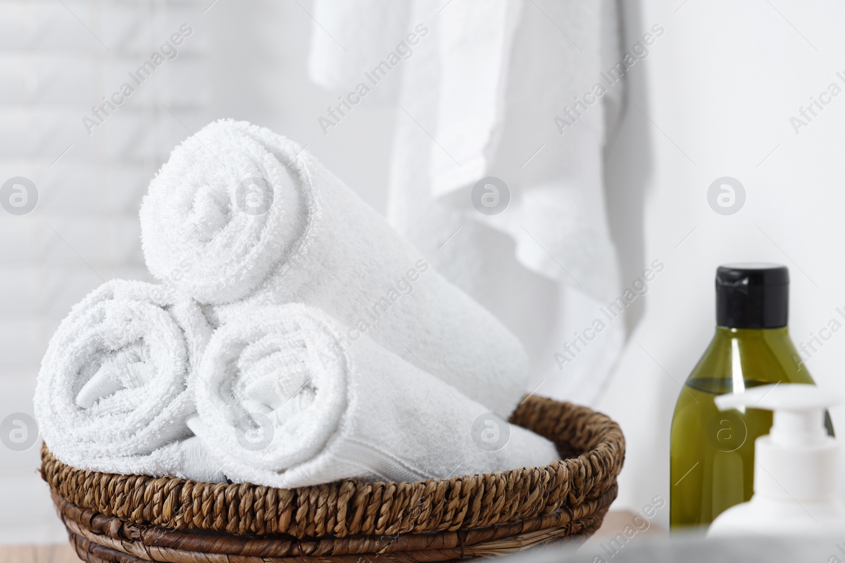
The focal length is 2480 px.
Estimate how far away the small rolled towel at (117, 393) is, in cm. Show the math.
Opposite edges: (128, 280), (128, 473)
Actual size ≈ 8.1 cm
Size in pixels = 473 − 280 = 193 px
Distance from the camera = focal length × actual size ÷ size in pixels = 2480 × 8.1 ÷ 193 = 104.1 cm
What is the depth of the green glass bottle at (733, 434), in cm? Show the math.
Opposite edges: (783, 265), (704, 525)
Actual size ≈ 11.6 cm
Size in pixels = √((783 − 704)² + (525 − 265)²) = 272 px
Distance from the camera = focal length × actual size ÷ size in pixels = 2480 × 11.6 ÷ 272 = 105.8 cm
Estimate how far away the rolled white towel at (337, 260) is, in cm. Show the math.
Opposite edges: (161, 170), (522, 396)
Actual size ≈ 17.8 cm
Size in pixels = √((522 − 161)² + (396 − 170)²) = 426 px
Distance from the camera = focal length × actual size ÷ size in pixels = 2480 × 17.8 ÷ 426 = 103.6 cm
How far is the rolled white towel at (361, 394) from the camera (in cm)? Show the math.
Opposite edges: (215, 458), (547, 440)
Actual size ≈ 13.5 cm
Size in pixels = √((547 − 215)² + (458 − 440)²) = 332 px
Distance from the camera = focal length × actual size ÷ size in pixels = 2480 × 13.5 ÷ 332 = 100.8 cm
